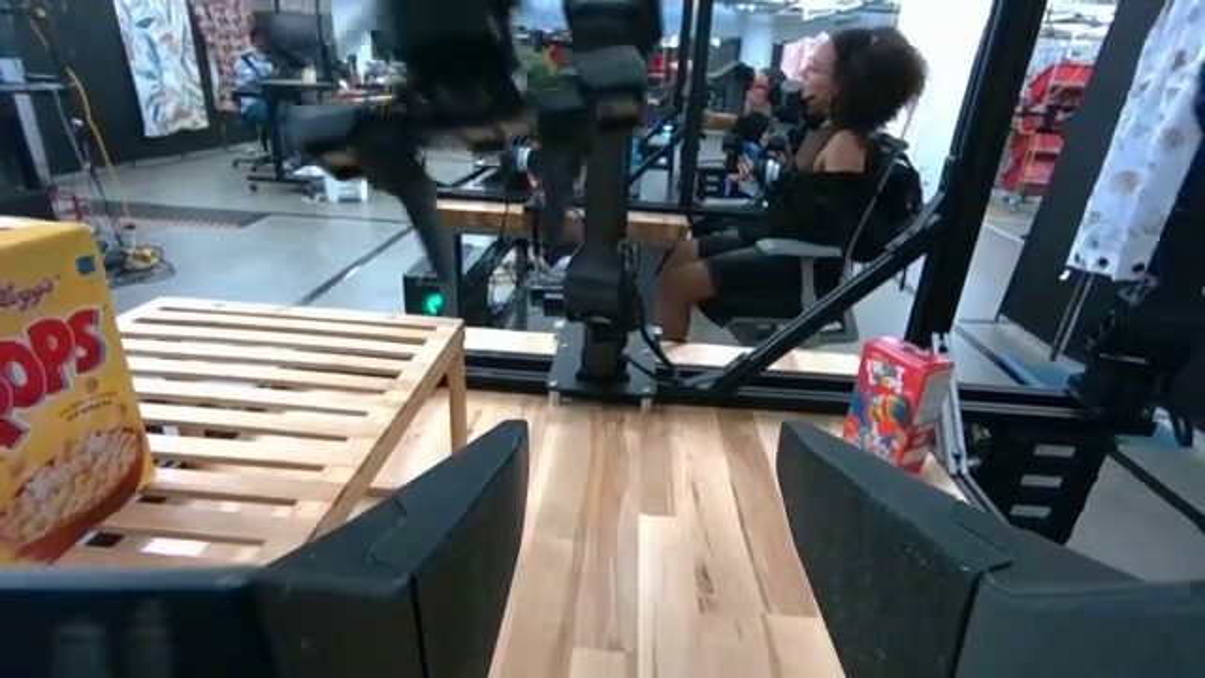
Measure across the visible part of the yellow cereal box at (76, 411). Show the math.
Actual size ≈ 12.7 cm
Edges: (76, 225), (76, 541)
Size in pixels = 541 - 225 = 316 px
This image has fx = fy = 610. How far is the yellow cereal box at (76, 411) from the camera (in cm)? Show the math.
Distance = focal length × actual size / size in pixels = 610 × 12.7 / 316 = 24.5 cm
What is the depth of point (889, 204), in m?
1.84
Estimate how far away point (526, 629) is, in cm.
42.3
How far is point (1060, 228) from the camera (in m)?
3.17
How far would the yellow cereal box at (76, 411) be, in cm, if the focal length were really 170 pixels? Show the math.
Distance = focal length × actual size / size in pixels = 170 × 12.7 / 316 = 6.8 cm
